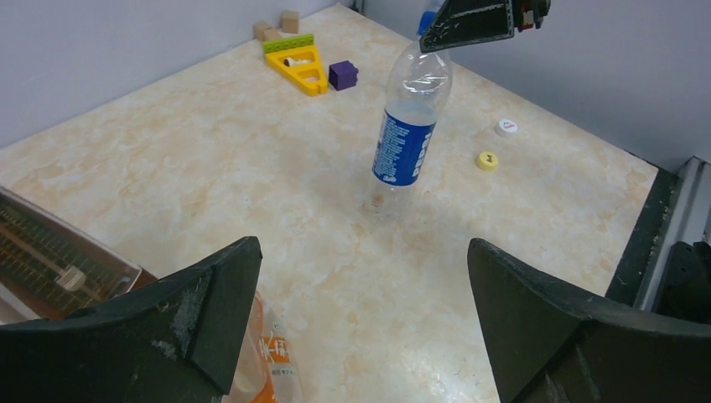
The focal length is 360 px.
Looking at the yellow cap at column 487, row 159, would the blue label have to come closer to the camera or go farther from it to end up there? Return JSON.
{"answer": "farther"}

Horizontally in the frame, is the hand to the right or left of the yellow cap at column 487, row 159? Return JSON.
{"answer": "left"}

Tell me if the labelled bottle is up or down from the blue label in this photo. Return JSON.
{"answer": "up"}

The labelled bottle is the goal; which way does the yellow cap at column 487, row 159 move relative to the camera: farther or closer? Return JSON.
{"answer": "closer"}

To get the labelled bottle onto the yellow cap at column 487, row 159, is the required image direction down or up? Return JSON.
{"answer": "down"}

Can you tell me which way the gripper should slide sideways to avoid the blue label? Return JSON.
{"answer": "left"}

